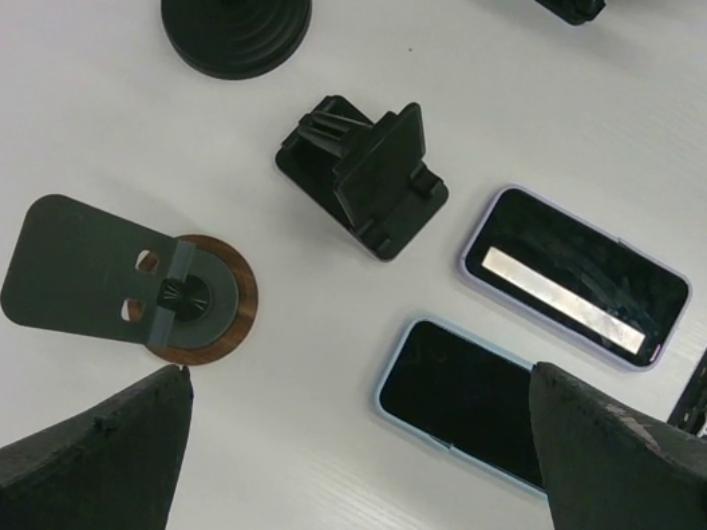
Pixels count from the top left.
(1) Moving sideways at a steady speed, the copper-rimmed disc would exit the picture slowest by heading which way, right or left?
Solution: Right.
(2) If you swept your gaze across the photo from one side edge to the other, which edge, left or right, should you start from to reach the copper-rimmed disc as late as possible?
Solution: Right.
